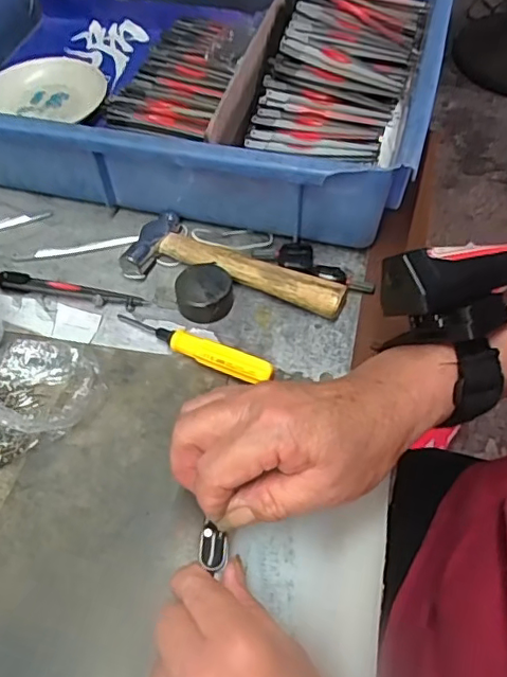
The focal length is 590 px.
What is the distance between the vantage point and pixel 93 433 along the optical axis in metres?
0.355

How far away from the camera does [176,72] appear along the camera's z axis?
21.32 inches

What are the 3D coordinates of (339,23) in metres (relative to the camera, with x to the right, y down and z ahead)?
(0.071, -0.265, 0.515)

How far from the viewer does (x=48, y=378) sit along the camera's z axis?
0.371 meters

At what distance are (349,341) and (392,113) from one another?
0.717 ft

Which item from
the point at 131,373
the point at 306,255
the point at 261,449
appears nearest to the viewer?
the point at 261,449

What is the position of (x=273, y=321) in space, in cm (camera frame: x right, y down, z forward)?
(1.2, -1.1, 40.9)

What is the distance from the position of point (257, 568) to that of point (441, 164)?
1.405 metres

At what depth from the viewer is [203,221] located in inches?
18.03

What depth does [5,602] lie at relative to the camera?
11.63 inches

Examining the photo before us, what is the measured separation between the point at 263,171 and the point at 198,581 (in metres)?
0.248

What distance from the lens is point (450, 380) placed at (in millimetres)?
293

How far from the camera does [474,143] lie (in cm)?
159.6

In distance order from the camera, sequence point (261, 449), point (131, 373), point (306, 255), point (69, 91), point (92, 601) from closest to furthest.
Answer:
point (261, 449) → point (92, 601) → point (131, 373) → point (306, 255) → point (69, 91)

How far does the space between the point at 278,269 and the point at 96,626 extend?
245 mm

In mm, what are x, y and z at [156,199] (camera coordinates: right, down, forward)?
(-75, -105, 447)

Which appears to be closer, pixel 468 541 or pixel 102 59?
pixel 468 541

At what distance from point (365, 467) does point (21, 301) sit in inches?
10.76

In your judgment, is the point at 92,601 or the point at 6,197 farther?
the point at 6,197

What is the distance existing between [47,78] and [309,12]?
254 millimetres

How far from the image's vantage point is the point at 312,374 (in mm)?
383

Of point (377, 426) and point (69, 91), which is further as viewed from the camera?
point (69, 91)

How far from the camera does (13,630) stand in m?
0.287
